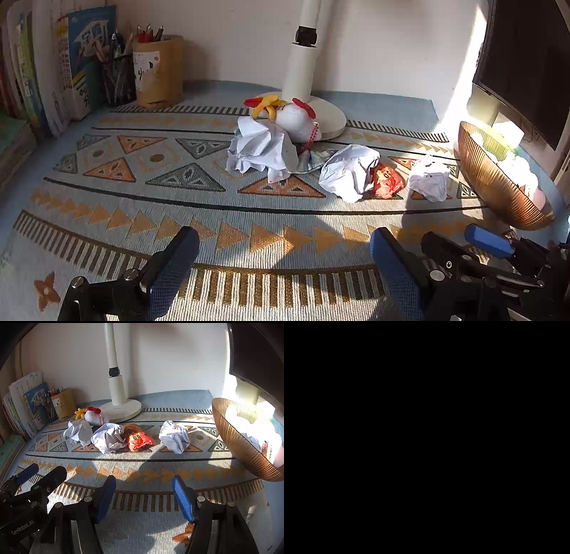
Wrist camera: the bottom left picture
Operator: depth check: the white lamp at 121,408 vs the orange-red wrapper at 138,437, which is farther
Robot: the white lamp
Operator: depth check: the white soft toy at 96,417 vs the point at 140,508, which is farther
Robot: the white soft toy at 96,417
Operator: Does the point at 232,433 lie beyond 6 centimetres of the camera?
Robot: yes
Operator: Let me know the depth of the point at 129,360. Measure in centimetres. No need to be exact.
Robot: 28 centimetres
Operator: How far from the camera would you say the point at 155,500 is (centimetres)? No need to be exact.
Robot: 13 centimetres
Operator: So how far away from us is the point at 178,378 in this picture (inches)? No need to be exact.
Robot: 12 inches
